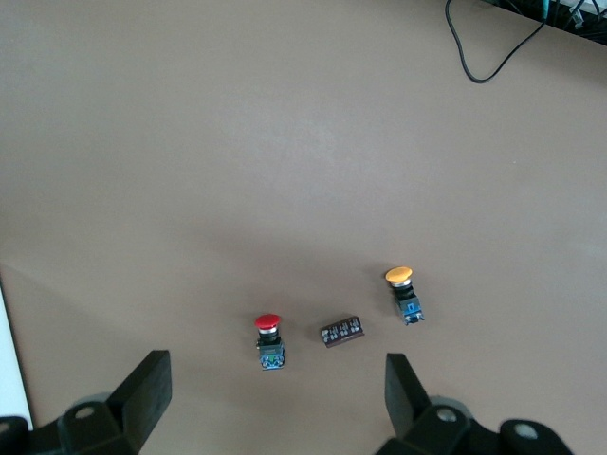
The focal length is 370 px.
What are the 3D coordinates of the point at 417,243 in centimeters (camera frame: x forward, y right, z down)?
(55.8, 17.0, 2.2)

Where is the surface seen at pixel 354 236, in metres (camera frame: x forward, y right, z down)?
(0.557, 0.073, 0.011)

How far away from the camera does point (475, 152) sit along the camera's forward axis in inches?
21.40

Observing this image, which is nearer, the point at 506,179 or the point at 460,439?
the point at 460,439

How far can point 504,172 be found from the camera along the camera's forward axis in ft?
1.793

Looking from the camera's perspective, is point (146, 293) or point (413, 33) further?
point (146, 293)

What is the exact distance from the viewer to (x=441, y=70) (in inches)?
20.97

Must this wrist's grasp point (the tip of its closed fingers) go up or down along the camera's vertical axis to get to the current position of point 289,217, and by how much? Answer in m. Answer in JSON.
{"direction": "up", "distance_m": 0.077}

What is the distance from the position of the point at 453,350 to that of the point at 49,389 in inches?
25.52

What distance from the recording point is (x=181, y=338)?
1.889 feet

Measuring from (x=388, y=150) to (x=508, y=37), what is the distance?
0.777 feet

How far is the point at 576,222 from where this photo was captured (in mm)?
553

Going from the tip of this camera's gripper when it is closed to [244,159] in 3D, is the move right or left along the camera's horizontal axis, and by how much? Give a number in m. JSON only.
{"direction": "left", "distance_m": 0.081}

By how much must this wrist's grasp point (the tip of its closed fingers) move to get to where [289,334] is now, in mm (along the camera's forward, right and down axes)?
(410, -14, 105)

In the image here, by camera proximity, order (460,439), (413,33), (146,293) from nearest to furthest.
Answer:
(460,439)
(413,33)
(146,293)

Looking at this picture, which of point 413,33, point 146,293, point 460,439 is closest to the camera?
point 460,439

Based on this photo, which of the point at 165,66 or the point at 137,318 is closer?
the point at 165,66

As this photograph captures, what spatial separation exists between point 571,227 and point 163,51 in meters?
0.664

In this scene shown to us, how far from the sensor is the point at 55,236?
22.06 inches

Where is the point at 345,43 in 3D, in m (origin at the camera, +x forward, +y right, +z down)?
(0.530, 0.058, -0.270)

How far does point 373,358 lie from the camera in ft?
1.890

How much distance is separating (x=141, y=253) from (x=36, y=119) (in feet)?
0.824

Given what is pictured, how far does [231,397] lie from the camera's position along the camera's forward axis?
58.4 cm

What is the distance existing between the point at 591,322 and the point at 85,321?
794 mm

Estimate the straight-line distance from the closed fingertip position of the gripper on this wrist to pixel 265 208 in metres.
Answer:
0.404

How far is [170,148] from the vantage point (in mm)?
546

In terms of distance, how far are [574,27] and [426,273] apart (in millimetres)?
418
